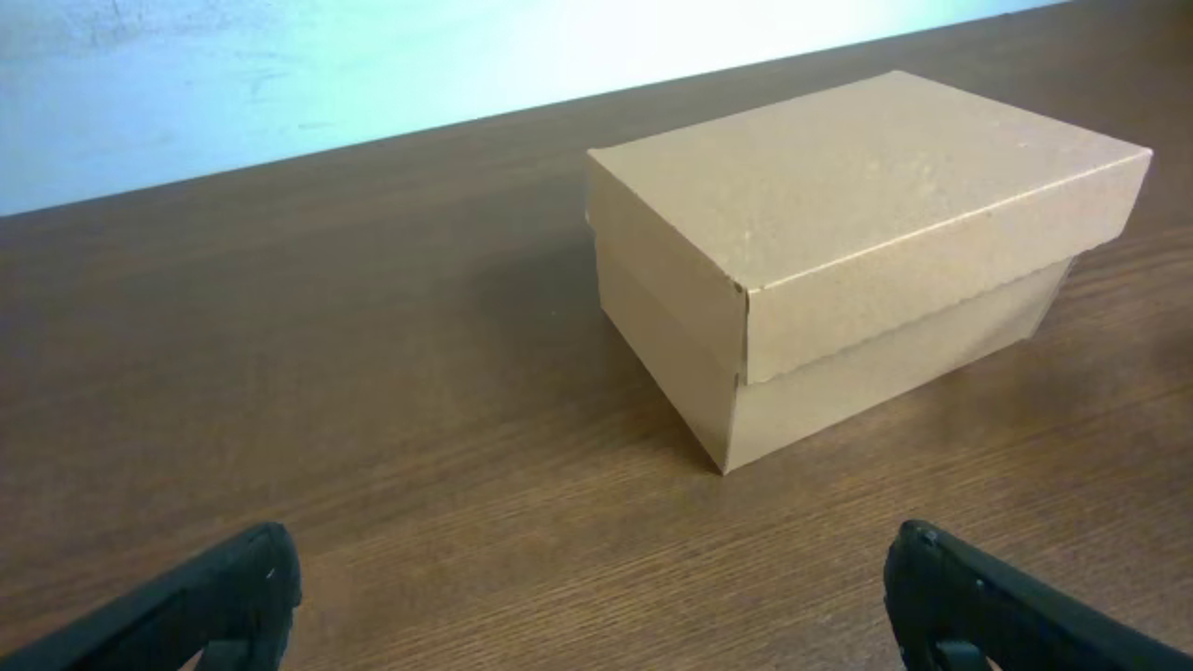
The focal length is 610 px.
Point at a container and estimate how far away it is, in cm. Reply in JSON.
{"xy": [856, 245], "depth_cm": 21.4}
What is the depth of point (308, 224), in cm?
46.7
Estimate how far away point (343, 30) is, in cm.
50.9
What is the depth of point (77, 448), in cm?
31.3
